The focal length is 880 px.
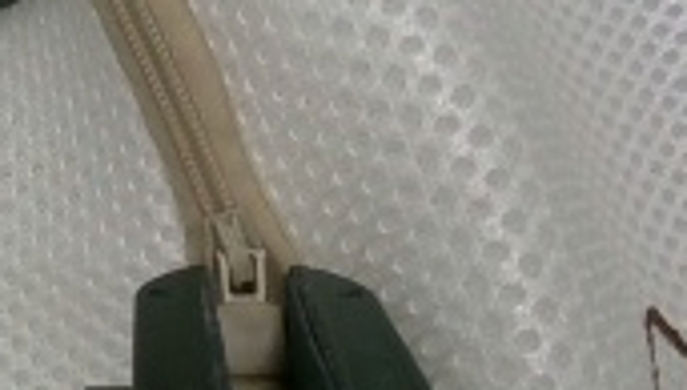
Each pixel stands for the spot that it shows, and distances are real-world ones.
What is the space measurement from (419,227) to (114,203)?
1.70 inches

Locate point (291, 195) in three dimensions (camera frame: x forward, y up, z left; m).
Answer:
(0.111, 0.000, 0.007)

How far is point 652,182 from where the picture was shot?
0.17 m

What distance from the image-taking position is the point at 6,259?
12.7 centimetres

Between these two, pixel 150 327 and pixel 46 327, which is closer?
pixel 150 327

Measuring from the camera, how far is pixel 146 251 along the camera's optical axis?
0.378ft

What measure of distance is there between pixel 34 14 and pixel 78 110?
0.067ft

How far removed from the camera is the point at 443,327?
0.11 m

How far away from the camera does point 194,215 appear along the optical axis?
0.11 m

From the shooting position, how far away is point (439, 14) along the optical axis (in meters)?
0.13

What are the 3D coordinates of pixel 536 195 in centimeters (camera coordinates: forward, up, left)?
(12.8, 0.0, -2.6)

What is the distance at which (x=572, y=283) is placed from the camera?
0.13m

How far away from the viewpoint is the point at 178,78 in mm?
109

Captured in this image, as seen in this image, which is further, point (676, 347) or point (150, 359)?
point (676, 347)

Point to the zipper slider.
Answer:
(239, 271)

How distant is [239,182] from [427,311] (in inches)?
1.09

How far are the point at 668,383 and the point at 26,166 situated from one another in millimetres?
114

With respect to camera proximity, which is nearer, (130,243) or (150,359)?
(150,359)
